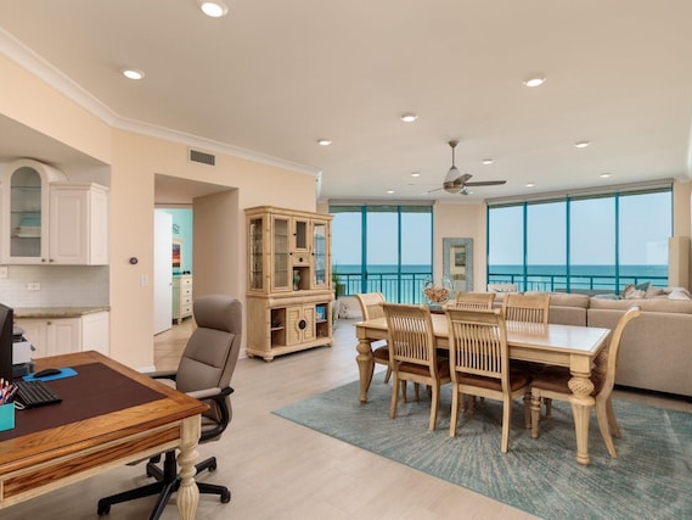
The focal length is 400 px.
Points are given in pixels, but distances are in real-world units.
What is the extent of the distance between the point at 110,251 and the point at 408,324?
3093mm

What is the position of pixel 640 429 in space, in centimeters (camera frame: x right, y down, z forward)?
(222, 127, 299)

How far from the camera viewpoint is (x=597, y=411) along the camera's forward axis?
2.61m

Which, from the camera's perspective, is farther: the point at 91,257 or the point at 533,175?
the point at 533,175

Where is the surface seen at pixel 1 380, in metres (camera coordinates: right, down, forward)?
(-1.21, 0.42, 1.43)

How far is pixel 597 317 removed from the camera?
3.98 meters

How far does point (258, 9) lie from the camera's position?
2.34 meters

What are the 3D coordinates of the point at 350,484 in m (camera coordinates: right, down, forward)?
(0.03, 1.32, 2.36)

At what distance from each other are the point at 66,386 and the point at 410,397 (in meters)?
2.84

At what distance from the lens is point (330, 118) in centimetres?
410

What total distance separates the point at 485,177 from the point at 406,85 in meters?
3.93

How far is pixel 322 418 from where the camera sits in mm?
3306

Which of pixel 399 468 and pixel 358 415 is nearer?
pixel 399 468

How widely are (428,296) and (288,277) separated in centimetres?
197

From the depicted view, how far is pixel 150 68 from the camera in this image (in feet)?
10.1

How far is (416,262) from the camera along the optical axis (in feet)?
31.2

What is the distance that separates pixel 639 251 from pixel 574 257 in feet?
3.57

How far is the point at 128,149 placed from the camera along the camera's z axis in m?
4.24

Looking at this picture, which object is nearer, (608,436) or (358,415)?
(608,436)

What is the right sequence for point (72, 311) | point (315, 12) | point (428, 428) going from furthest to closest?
point (72, 311) → point (428, 428) → point (315, 12)

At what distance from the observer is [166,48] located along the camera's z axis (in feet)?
9.07

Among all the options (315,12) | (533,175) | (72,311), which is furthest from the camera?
(533,175)

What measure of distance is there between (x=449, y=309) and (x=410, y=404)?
1248mm
